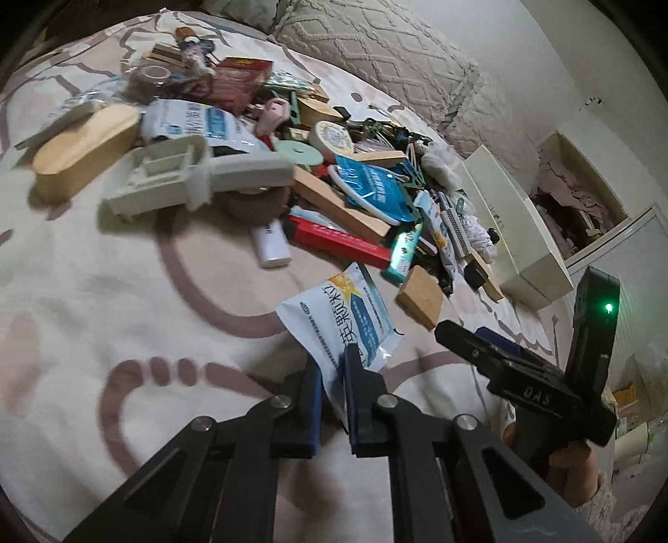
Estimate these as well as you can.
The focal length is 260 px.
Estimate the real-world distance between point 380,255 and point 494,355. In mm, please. 103 millimetres
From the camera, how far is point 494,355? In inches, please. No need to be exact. 5 inches
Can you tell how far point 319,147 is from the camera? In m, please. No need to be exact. 0.22 metres
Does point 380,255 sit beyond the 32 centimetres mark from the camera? no
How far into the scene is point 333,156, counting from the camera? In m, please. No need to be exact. 0.23 metres
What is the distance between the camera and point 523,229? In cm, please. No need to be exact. 34 centimetres
